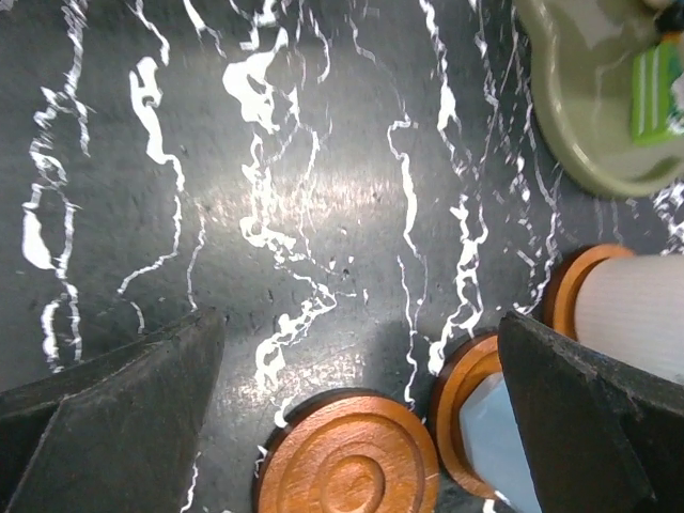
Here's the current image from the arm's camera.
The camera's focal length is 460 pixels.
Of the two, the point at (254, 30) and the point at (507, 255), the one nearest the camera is the point at (254, 30).
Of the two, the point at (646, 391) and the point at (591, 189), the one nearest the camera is the point at (646, 391).
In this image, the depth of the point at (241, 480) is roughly 9.8 inches.
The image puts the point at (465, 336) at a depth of 11.8 inches.
